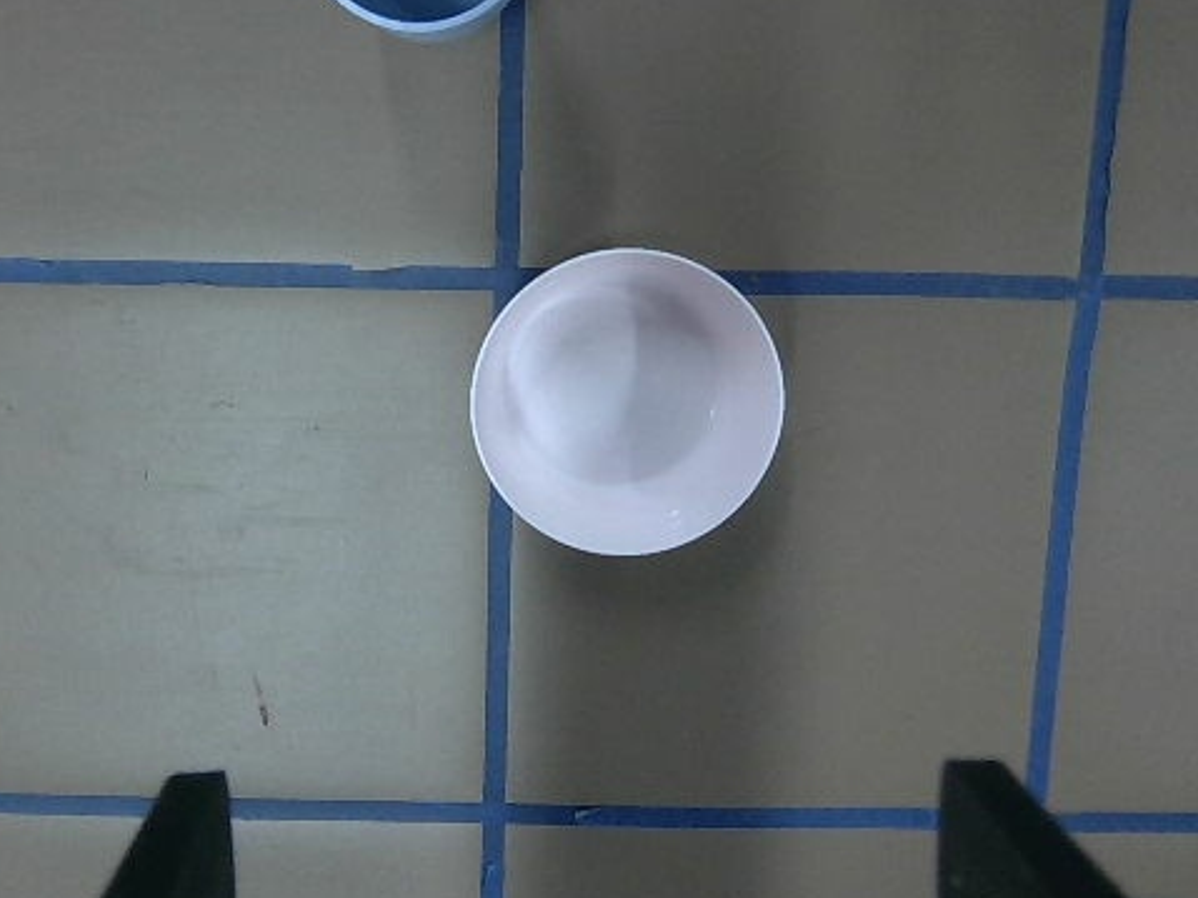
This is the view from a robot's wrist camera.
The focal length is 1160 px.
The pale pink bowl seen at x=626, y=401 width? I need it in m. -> 0.121 meters
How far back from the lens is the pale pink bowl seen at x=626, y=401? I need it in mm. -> 485 millimeters
